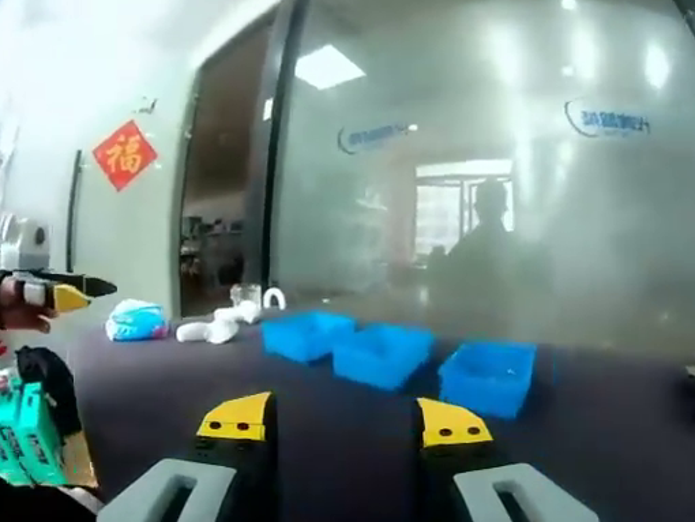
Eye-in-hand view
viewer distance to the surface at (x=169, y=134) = 56 inches
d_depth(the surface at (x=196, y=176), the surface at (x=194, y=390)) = 46 inches
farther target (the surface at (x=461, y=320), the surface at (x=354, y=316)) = the surface at (x=354, y=316)
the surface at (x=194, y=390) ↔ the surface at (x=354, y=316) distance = 21 inches
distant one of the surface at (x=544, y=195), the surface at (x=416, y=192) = the surface at (x=416, y=192)
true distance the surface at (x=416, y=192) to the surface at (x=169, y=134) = 63 inches
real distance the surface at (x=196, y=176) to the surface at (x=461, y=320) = 62 inches
